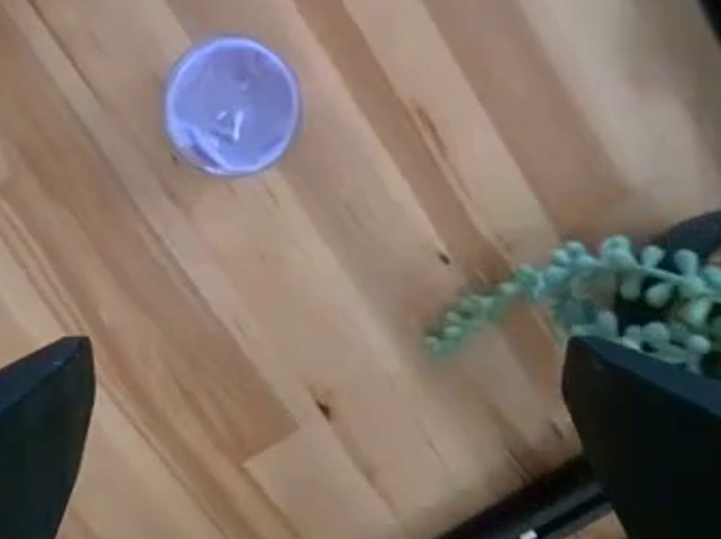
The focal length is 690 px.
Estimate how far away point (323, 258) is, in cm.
30.5
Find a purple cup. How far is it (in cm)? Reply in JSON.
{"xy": [231, 103], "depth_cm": 25.8}
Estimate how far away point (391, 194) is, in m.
0.299
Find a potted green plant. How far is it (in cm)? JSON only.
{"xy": [711, 295], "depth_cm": 24.0}
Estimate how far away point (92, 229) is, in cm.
30.0
